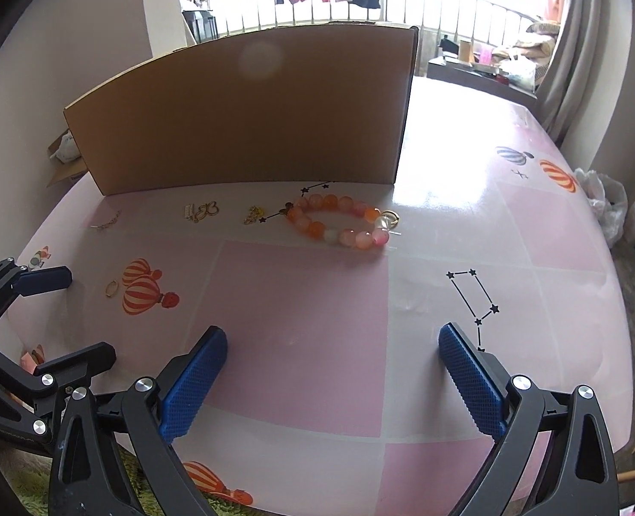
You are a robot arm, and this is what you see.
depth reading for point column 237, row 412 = 4.2 in
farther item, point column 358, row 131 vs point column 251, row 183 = point column 251, row 183
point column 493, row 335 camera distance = 5.0 in
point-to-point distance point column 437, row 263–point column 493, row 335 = 2.4 in
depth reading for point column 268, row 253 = 6.8 in
